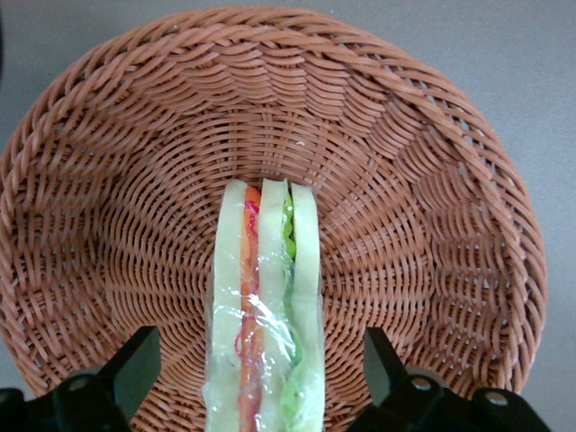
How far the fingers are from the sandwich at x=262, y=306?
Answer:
roughly 0.015 m
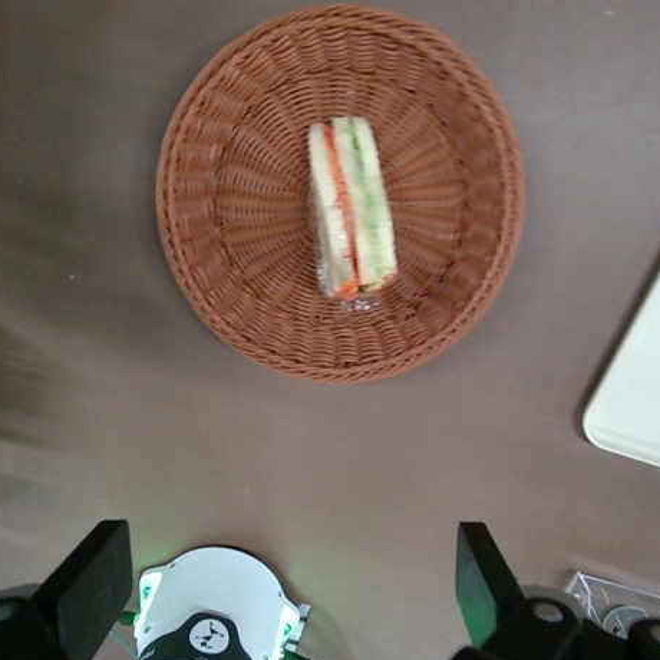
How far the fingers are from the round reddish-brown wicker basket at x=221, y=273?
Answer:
roughly 0.370 m
